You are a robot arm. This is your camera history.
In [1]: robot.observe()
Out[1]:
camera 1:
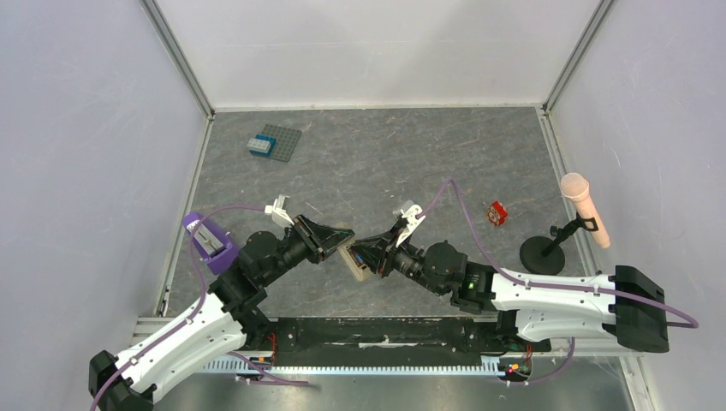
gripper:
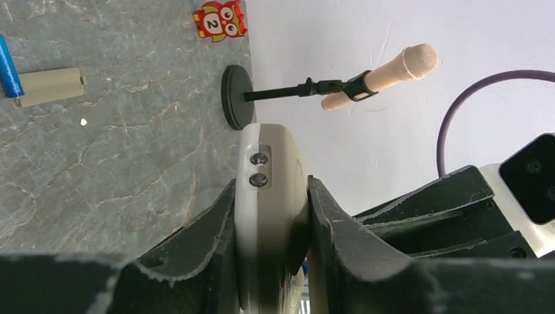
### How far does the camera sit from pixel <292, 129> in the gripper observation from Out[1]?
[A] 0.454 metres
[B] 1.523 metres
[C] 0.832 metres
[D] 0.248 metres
[C]

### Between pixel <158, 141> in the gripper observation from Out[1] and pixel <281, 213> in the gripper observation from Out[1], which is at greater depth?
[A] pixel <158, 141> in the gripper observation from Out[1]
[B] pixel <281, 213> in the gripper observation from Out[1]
[A]

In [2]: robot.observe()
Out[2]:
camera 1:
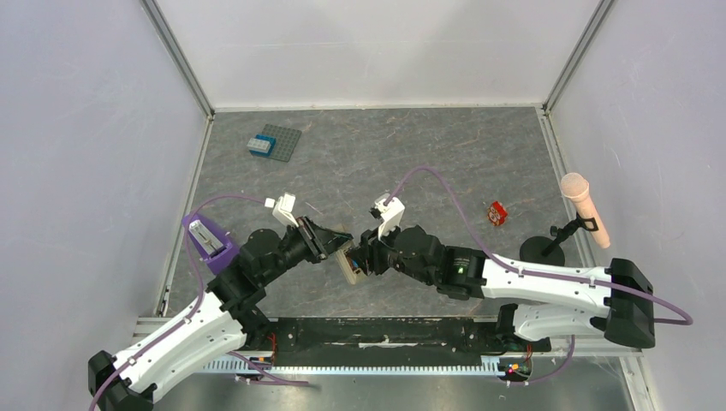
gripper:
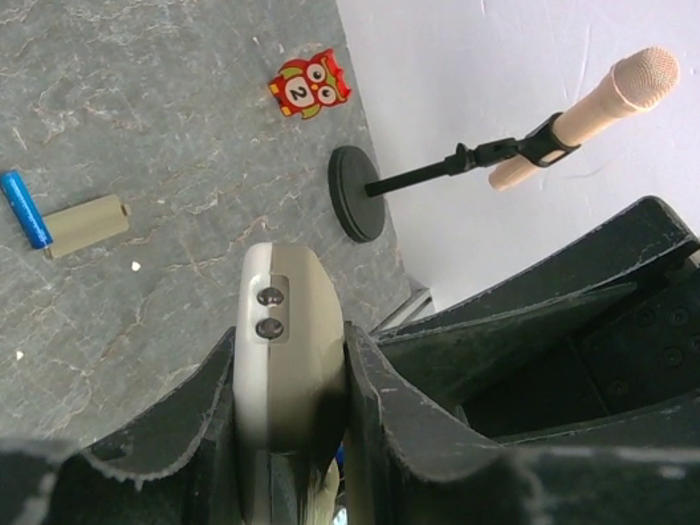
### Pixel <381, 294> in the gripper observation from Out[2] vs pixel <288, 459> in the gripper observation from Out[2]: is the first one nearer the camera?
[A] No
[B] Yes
[A]

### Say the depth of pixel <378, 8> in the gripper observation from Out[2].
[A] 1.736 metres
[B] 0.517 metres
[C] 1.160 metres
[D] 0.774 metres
[D]

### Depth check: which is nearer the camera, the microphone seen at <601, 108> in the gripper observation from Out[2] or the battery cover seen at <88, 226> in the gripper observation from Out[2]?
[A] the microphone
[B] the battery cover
[B]

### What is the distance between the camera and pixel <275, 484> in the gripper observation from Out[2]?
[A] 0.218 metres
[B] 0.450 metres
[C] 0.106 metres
[C]

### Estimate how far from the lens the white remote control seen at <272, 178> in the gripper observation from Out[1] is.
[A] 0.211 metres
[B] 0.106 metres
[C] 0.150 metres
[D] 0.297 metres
[B]

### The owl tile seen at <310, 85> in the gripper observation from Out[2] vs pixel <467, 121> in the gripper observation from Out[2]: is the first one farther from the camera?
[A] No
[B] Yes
[A]

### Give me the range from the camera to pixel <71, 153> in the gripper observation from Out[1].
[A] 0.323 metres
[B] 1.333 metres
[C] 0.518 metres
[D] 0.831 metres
[A]

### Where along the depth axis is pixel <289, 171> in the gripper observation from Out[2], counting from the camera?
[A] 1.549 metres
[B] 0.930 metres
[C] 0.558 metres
[C]

